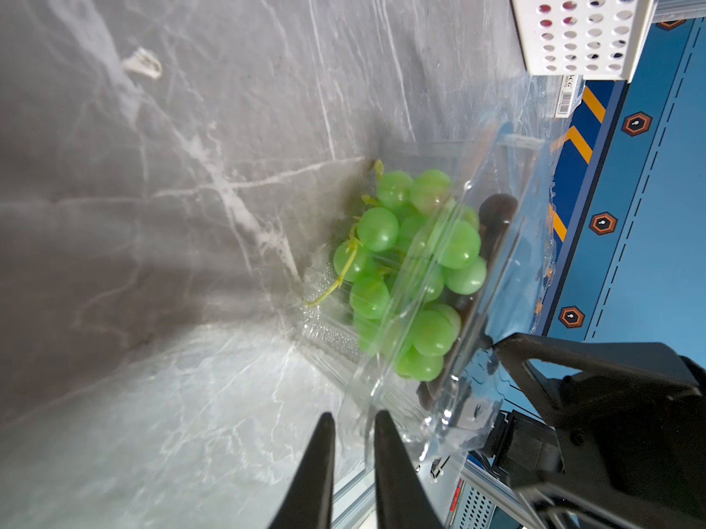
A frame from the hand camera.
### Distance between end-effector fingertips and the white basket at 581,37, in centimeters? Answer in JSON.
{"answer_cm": 30.3}

